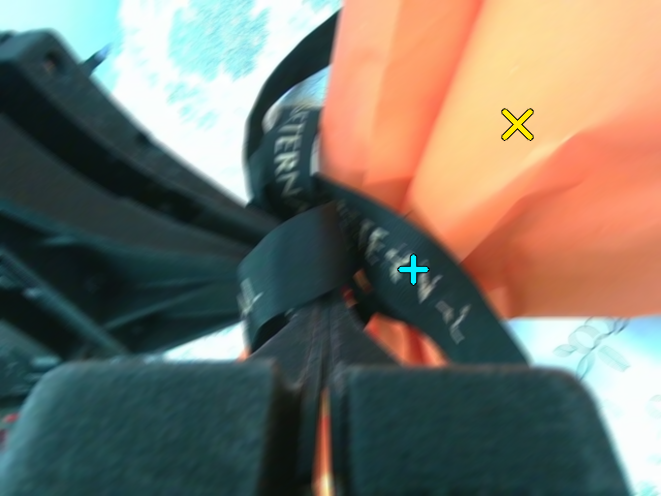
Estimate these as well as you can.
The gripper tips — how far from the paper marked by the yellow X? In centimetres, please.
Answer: 8.4 cm
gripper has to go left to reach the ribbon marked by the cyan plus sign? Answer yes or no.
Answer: no
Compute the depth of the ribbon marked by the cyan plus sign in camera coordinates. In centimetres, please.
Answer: 12.6 cm
